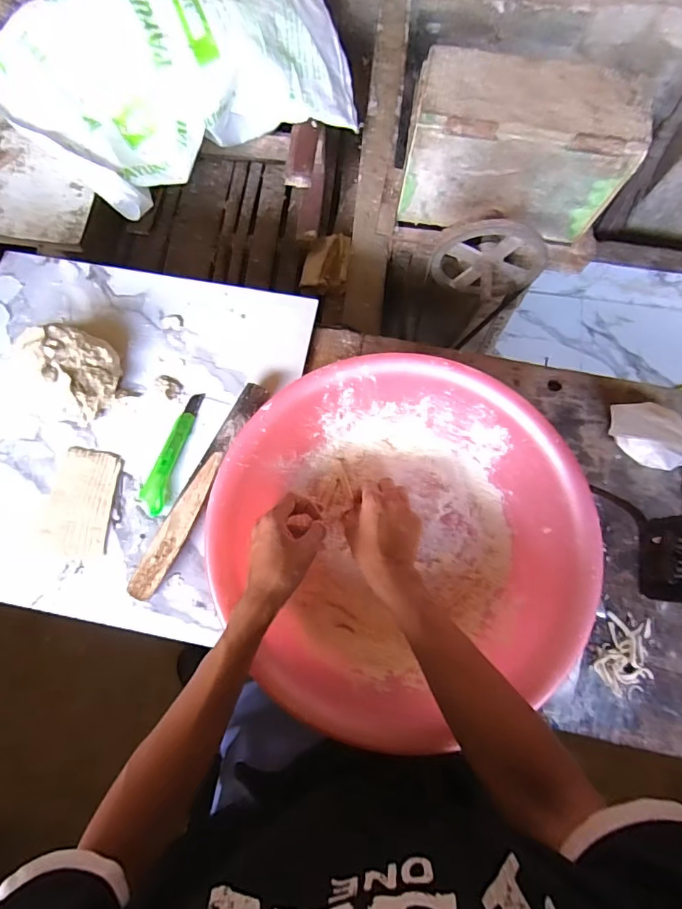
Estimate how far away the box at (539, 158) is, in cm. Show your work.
Edge pixels: (408, 127), (645, 158)
True size parallel to the image plane ≈ 41.1 cm
Size in the image = √((645 - 408)² + (158 - 127)²) = 239 px
Focal length ≈ 480 px
Depth = focal length × true size / size in the image = 480 × 41.1 / 239 = 82.5 cm
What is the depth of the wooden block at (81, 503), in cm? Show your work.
Edge pixels: (91, 449), (68, 559)
True size parallel to the image plane ≈ 15.0 cm
Size in the image = √((91 - 68)² + (559 - 449)²) = 112 px
Depth = focal length × true size / size in the image = 480 × 15.0 / 112 = 64.3 cm
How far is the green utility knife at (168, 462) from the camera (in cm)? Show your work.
Edge pixels: (198, 394), (146, 513)
True size parallel to the image plane ≈ 17.5 cm
Size in the image = √((198 - 146)² + (513 - 394)²) = 130 px
Depth = focal length × true size / size in the image = 480 × 17.5 / 130 = 64.6 cm
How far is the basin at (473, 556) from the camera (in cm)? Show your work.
Edge pixels: (402, 353), (405, 754)
True size parallel to the image plane ≈ 48.2 cm
Size in the image = √((405 - 402)² + (754 - 353)²) = 401 px
Depth = focal length × true size / size in the image = 480 × 48.2 / 401 = 57.7 cm
